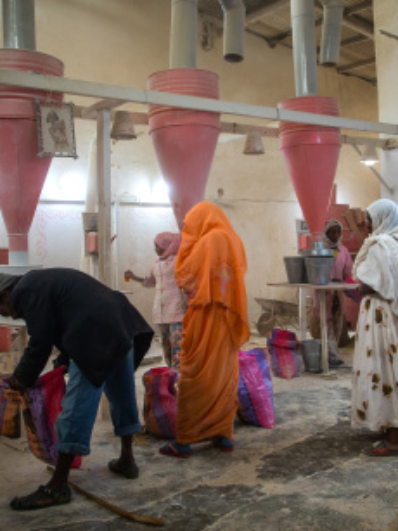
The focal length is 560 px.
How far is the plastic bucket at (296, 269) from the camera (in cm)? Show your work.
Edge pixels: (295, 255), (295, 284)
Physical size ≈ 32.6 cm
Apparent size = 284 − 255 = 29 px
Distance = focal length × physical size / apparent size = 560 × 32.6 / 29 = 629.5 cm
